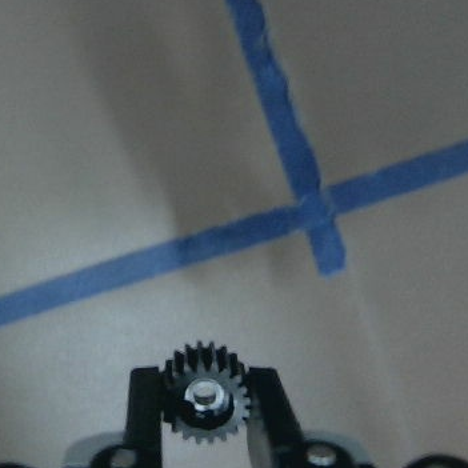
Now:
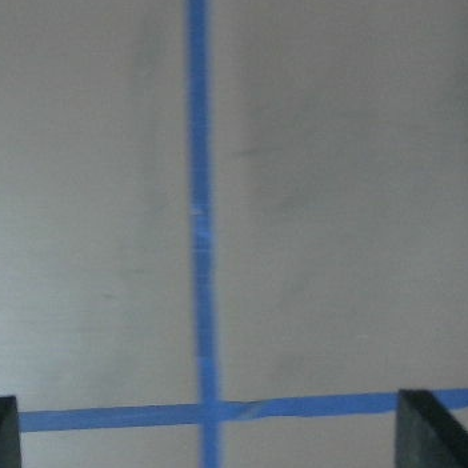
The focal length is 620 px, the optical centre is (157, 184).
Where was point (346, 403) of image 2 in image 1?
out of view
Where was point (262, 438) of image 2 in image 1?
out of view
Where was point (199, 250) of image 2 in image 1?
out of view
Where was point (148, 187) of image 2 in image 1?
out of view
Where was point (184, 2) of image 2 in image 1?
out of view
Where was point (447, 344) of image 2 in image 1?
out of view
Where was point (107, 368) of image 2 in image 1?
out of view
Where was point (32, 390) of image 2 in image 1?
out of view
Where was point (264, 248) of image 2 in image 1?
out of view
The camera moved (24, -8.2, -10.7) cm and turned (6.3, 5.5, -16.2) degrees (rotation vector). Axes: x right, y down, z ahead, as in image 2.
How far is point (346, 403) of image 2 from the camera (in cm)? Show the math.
Same point in image 1: out of view, so can't triangulate
Depth ≈ 28.8 cm
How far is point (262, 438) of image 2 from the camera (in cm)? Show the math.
Same point in image 1: out of view, so can't triangulate
Depth ≈ 29.0 cm
